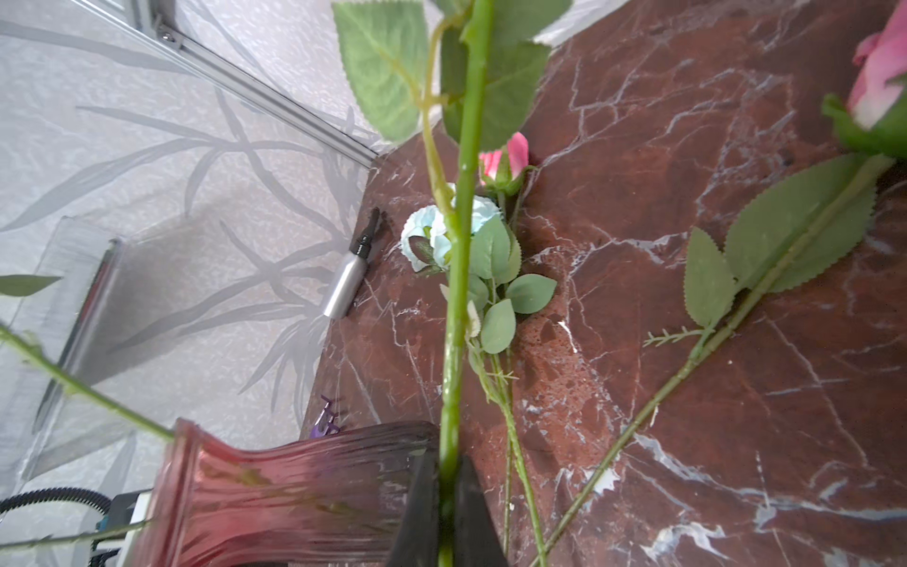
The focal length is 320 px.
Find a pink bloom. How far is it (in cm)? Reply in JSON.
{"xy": [517, 166], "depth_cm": 30.5}
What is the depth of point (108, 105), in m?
0.492
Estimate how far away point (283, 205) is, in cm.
64.6
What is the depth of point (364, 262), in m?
0.549
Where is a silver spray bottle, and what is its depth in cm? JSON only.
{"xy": [354, 264], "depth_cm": 54.1}
